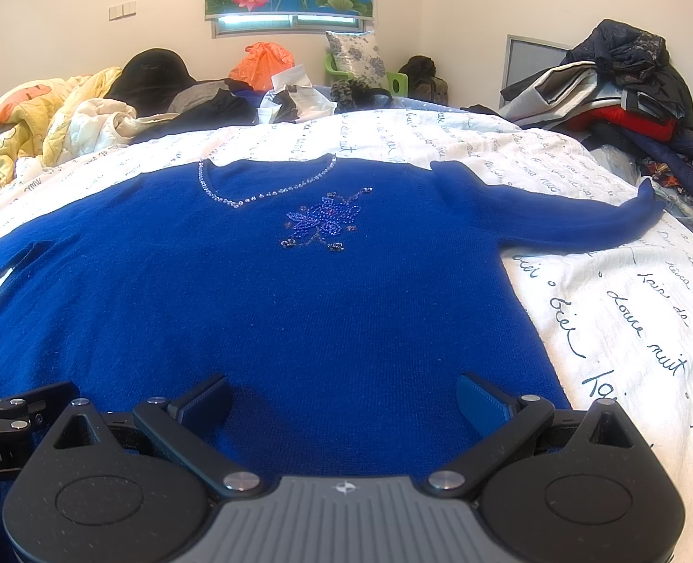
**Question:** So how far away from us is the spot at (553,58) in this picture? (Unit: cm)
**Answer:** Close to 145.0 centimetres.

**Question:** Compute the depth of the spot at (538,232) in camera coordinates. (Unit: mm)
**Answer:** Maybe 249 millimetres.

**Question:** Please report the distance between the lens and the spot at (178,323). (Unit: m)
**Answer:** Maybe 0.170 metres.

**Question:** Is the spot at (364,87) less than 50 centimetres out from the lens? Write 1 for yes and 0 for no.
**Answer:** 0

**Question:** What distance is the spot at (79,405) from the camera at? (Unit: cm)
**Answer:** Looks like 7.0 centimetres.

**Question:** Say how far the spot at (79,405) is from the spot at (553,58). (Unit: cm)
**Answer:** It comes to 231.7 centimetres.

